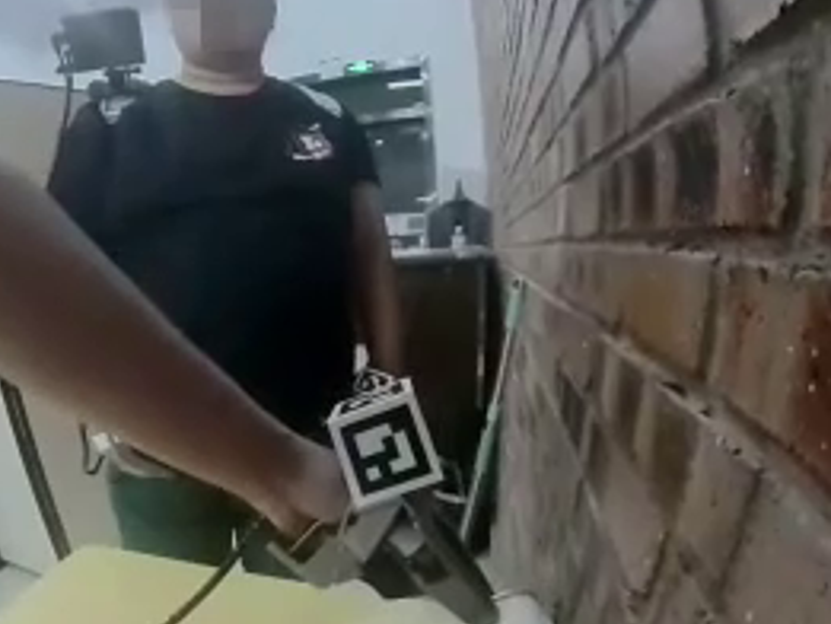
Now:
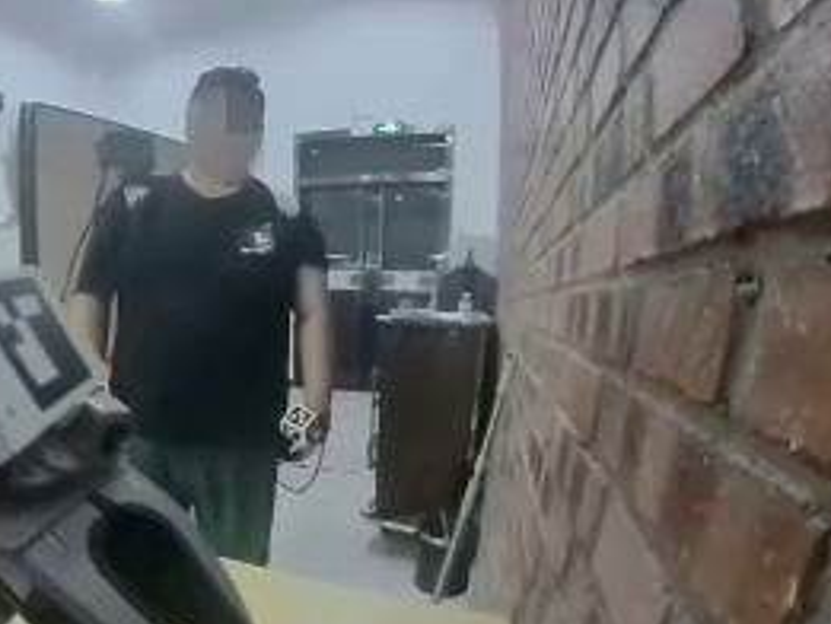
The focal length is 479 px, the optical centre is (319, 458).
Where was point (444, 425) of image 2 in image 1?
[450, 372]
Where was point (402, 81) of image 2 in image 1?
[368, 18]
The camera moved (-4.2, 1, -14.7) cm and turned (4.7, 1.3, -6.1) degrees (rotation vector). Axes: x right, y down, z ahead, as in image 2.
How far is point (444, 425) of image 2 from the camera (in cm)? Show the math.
Same point in image 1: (450, 372)
Lens distortion: small
With the camera's turn undone = (450, 372) rotated by (-4.7, -1.3, 6.1) degrees = (443, 426)
Shift in x = 443 − 444 = -1 px, too small to triangulate
Depth ≈ 198.2 cm
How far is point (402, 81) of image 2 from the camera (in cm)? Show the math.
Same point in image 1: (368, 18)
Lens distortion: too large to triangulate
Depth ≈ 434.4 cm
